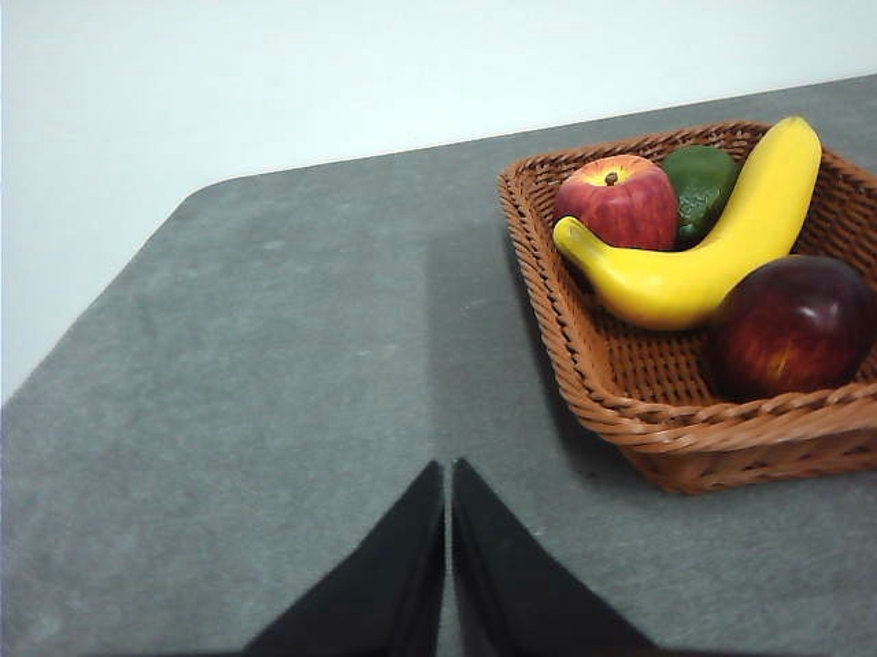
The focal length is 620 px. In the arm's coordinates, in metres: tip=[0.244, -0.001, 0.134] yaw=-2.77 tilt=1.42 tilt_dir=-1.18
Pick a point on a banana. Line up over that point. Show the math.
Banana: at (711, 247)
Spot straight below the gripper: below the image
Offset right in the image ≈ 0.125 m
Offset up in the image ≈ 0.202 m
Image right, in the arm's axes = (cos(yaw), sin(yaw)) = (cos(-2.77), sin(-2.77)) = (-0.932, -0.363)
Image up, in the arm's axes = (-sin(yaw), cos(yaw)) = (0.363, -0.932)
Move = offset right × image right + offset up × image up = 0.125 × (-0.932, -0.363) + 0.202 × (0.363, -0.932) = (-0.043, -0.234) m
Target = tip + move = (0.244, -0.001) + (-0.043, -0.234) = (0.201, -0.235) m
Length of the move = √((-0.043)² + (-0.234)²) = 0.238 m
Lined up already (within 0.02 m)? 0.238 ≥ 0.02, so no
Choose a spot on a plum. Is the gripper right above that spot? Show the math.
Plum: at (791, 325)
Spot straight below the gripper: below the image
Offset right in the image ≈ 0.125 m
Offset up in the image ≈ 0.119 m
Image right, in the arm's axes = (cos(yaw), sin(yaw)) = (cos(-2.77), sin(-2.77)) = (-0.932, -0.363)
Image up, in the arm's axes = (-sin(yaw), cos(yaw)) = (0.363, -0.932)
Move = offset right × image right + offset up × image up = 0.125 × (-0.932, -0.363) + 0.119 × (0.363, -0.932) = (-0.073, -0.156) m
Target = tip + move = (0.244, -0.001) + (-0.073, -0.156) = (0.171, -0.157) m
Length of the move = √((-0.073)² + (-0.156)²) = 0.172 m
Lined up (within 0.02 m)? 0.172 ≥ 0.02, so no
